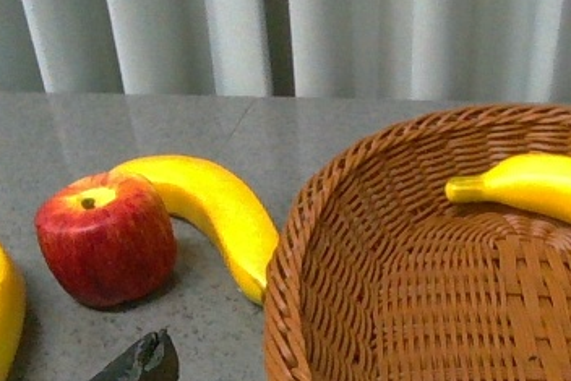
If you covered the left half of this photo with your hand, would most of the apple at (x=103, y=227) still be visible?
no
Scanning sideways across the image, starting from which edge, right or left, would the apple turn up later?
right
